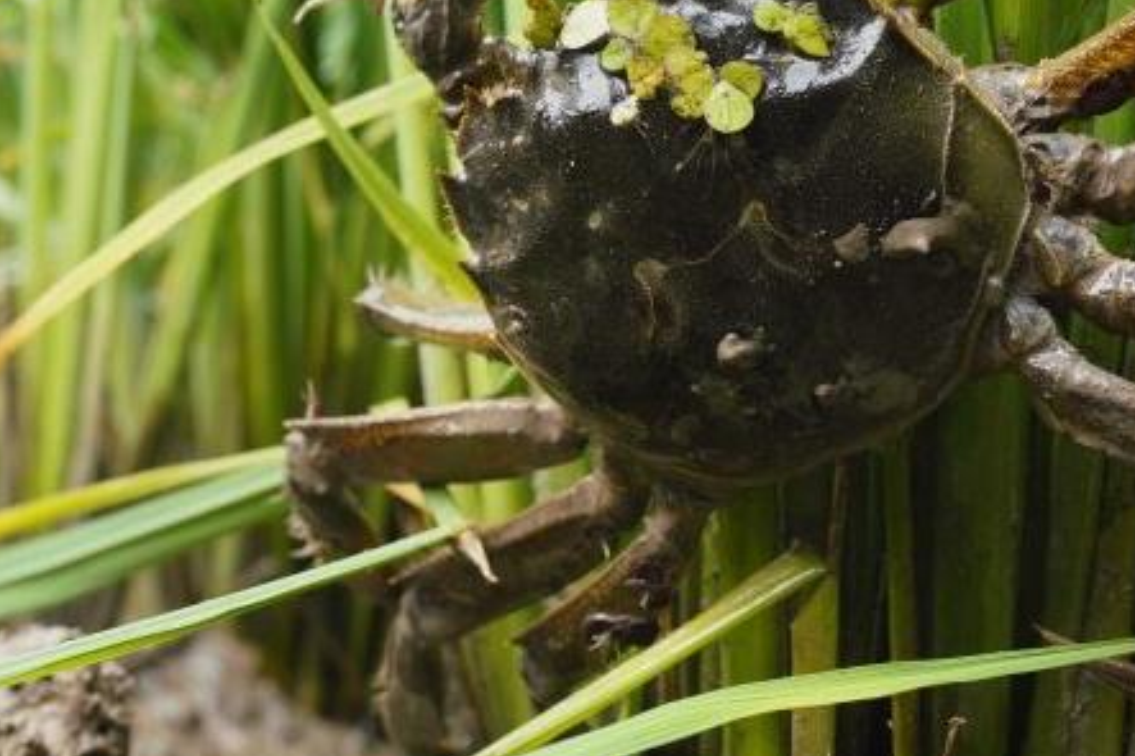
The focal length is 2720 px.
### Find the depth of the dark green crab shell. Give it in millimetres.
299 millimeters.

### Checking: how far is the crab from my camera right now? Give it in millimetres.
293 millimeters.

